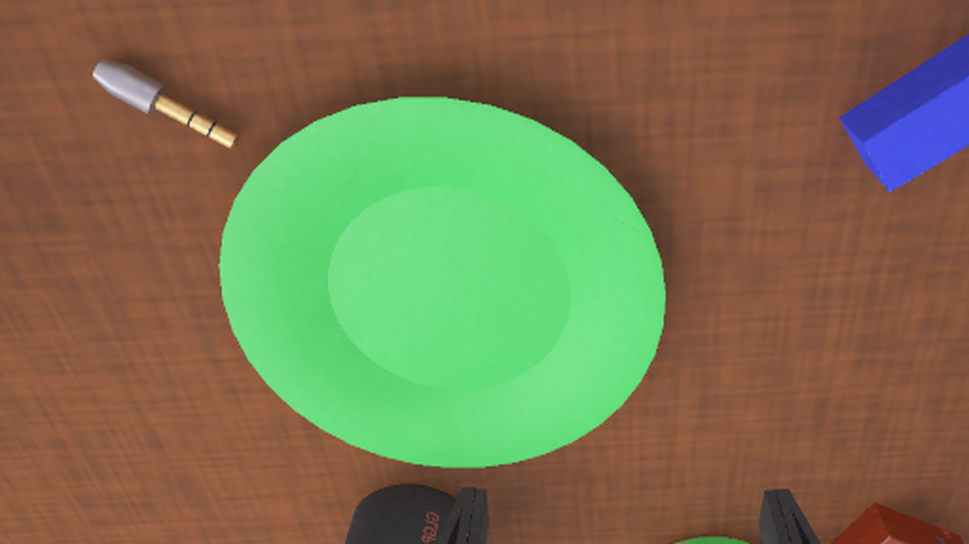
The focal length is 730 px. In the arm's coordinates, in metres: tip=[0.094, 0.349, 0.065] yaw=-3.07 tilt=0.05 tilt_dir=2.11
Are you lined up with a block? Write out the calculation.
Block: pixel (947, 105)
Where the gripper would land: (595, 193)
Error right in the image ≈ 0.122 m
Error up in the image ≈ 0.039 m
Image right, in the arm's axes = (cos(yaw), sin(yaw)) = (cos(-3.07), sin(-3.07)) = (-0.997, -0.072)
Image up, in the arm's axes = (-sin(yaw), cos(yaw)) = (0.072, -0.997)
Move = error right * image right + error up * image up = 0.122 * (-0.997, -0.072) + 0.039 * (0.072, -0.997) = (-0.119, -0.048) m
Target = tip + move = (0.094, 0.349) + (-0.119, -0.048) = (-0.025, 0.301) m
Length of the move = sqrt((-0.119)^2 + (-0.048)^2) = 0.128 m
Lined up (within 0.02 m)? 0.128 >= 0.02, so no
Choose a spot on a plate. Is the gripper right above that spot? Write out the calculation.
Plate: pixel (442, 283)
Where the gripper would land: (595, 193)
Error right in the image ≈ -0.065 m
Error up in the image ≈ -0.046 m
Image right, in the arm's axes = (cos(yaw), sin(yaw)) = (cos(-3.07), sin(-3.07)) = (-0.997, -0.072)
Image up, in the arm's axes = (-sin(yaw), cos(yaw)) = (0.072, -0.997)
Move = error right * image right + error up * image up = -0.065 * (-0.997, -0.072) + (-0.046) * (0.072, -0.997) = (0.061, 0.051) m
Target = tip + move = (0.094, 0.349) + (0.061, 0.051) = (0.155, 0.400) m
Length of the move = sqrt(0.061^2 + 0.051^2) = 0.080 m
Lined up (within 0.02 m)? 0.080 >= 0.02, so no
